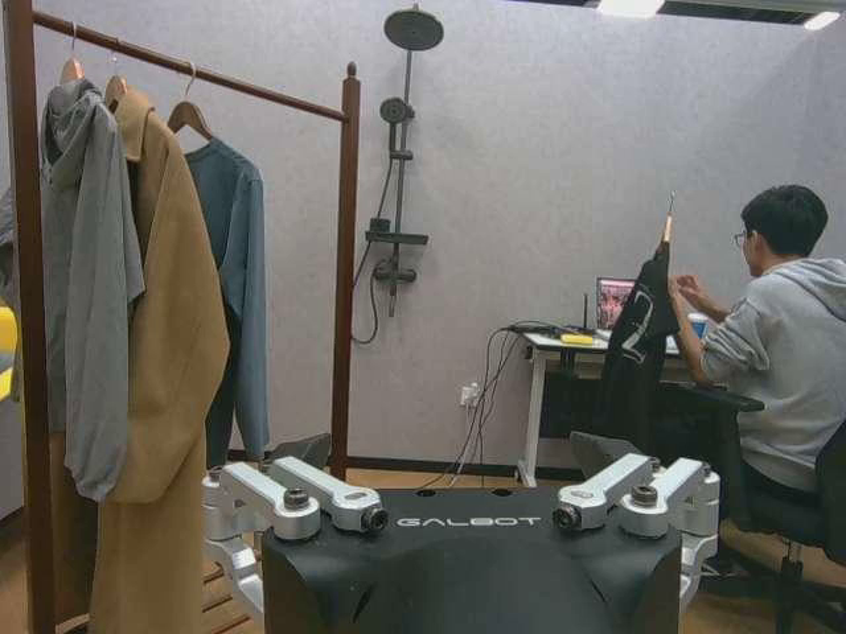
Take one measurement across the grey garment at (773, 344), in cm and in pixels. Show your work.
Actual size ≈ 57.6 cm
Edges: (773, 267), (773, 478)
Size in the image = 478 - 267 = 211 px
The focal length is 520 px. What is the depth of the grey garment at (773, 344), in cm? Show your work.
Depth = focal length · actual size / size in the image = 520 · 57.6 / 211 = 142.0 cm
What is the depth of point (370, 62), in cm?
231.4
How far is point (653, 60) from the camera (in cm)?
233.8
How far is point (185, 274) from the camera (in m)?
0.917
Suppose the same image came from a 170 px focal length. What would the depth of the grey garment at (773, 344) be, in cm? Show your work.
Depth = focal length · actual size / size in the image = 170 · 57.6 / 211 = 46.4 cm
